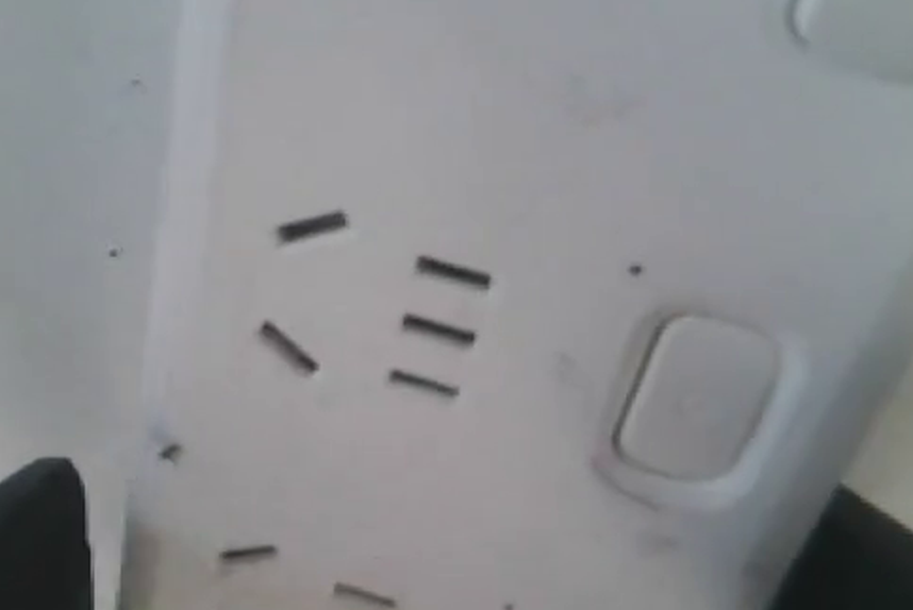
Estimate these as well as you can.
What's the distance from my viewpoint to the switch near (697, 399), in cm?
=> 8.5
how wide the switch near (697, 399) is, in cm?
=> 1.2
